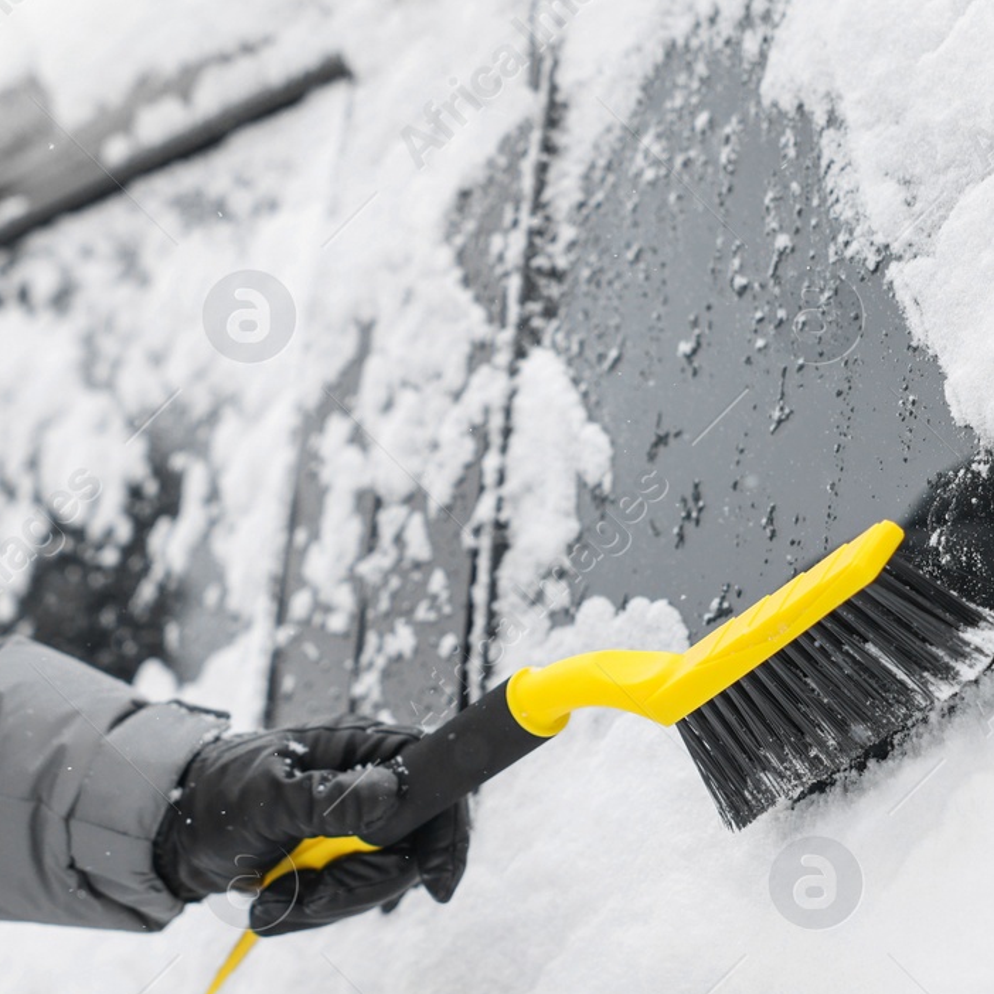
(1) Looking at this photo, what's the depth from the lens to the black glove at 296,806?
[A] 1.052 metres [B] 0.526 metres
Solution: A
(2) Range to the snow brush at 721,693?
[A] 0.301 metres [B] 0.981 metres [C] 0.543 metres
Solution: B
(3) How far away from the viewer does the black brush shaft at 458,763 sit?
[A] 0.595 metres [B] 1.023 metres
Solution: B
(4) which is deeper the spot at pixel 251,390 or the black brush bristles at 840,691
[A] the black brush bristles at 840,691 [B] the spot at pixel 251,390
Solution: B
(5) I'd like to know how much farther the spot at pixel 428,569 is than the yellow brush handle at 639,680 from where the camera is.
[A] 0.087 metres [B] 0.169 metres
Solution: B
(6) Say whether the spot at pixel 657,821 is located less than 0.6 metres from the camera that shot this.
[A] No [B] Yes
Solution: A
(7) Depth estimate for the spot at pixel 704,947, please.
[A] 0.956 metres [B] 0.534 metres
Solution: A
